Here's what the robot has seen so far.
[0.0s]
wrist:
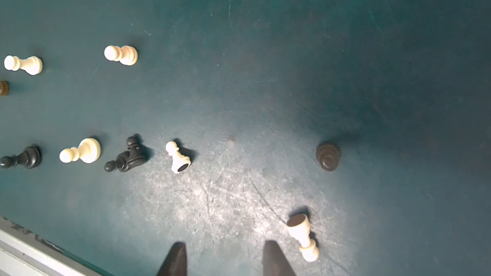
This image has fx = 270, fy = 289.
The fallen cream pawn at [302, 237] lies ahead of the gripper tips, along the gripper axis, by 0.071 metres.
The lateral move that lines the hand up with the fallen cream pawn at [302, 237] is 0.060 metres to the right.
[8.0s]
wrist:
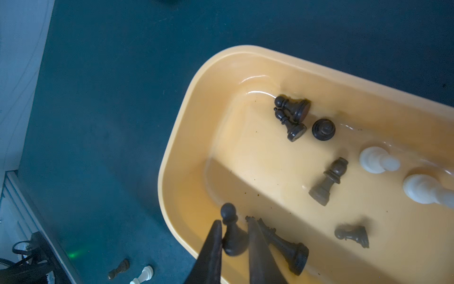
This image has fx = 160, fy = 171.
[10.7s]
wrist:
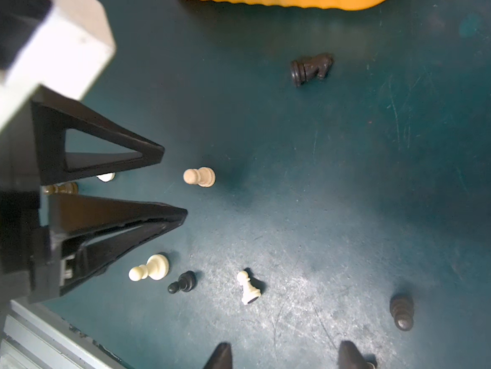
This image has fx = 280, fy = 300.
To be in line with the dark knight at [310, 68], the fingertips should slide 0.025 metres to the right.
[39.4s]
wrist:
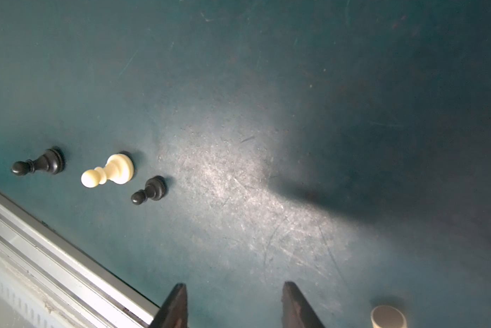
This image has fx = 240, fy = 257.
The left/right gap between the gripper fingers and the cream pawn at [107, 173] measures 0.086 metres to the left.
